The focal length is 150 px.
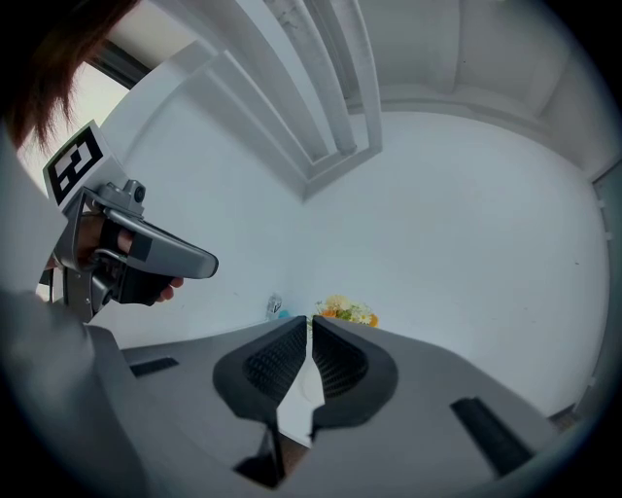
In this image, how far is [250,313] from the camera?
68.7cm

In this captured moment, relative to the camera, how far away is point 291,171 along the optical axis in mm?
862

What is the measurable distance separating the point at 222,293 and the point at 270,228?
1.321 ft

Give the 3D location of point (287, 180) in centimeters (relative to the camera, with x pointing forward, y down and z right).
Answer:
(83.8, -40.5, -14.6)

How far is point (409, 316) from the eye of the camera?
0.586m

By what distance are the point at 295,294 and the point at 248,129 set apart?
934mm

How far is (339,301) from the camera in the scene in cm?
33.5

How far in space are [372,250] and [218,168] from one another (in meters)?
0.802

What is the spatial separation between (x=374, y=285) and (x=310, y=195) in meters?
0.718

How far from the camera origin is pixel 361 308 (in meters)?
0.310

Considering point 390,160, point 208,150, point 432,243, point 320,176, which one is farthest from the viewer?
point 320,176

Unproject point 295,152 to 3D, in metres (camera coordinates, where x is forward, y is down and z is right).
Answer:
(0.875, -0.632, -0.103)

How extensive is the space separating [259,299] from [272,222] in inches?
16.60

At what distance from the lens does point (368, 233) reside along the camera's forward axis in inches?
30.18

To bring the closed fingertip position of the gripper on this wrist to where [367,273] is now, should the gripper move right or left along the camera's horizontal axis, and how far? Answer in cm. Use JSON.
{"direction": "right", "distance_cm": 29.9}

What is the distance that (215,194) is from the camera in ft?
1.597

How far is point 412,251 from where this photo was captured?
64.4 cm

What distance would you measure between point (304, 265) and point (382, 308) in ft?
1.658

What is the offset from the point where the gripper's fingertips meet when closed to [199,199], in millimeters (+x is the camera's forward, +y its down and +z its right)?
(332, -222, -392)

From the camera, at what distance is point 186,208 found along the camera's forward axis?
40.2 cm

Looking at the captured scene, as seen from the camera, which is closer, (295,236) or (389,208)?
(389,208)

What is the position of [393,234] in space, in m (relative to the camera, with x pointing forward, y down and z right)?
(0.705, -0.064, 0.425)

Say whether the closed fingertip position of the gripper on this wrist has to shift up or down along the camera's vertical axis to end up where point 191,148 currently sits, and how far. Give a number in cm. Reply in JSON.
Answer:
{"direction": "up", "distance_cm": 40.2}

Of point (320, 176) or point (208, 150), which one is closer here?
point (208, 150)

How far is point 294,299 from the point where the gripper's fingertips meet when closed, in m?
0.834

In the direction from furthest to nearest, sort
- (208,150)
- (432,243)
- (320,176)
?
(320,176)
(432,243)
(208,150)

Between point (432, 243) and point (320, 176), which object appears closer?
point (432, 243)
